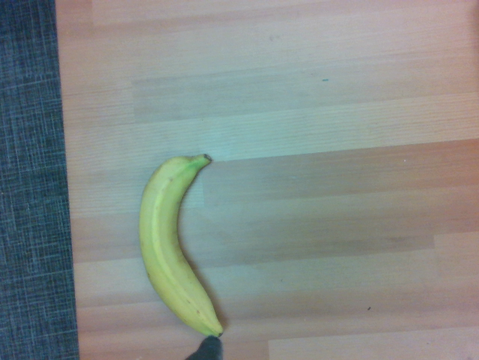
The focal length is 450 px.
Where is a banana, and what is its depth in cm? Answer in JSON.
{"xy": [172, 277], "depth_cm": 39.3}
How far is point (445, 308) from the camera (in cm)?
40.6
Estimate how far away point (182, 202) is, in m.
0.423
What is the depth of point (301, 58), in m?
0.426
